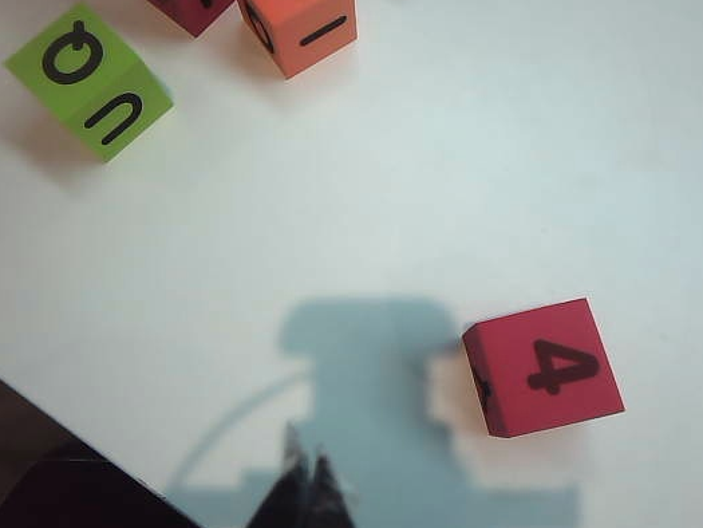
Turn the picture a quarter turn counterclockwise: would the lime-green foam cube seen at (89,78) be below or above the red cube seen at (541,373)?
below
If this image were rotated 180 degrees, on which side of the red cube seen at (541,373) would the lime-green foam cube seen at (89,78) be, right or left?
right
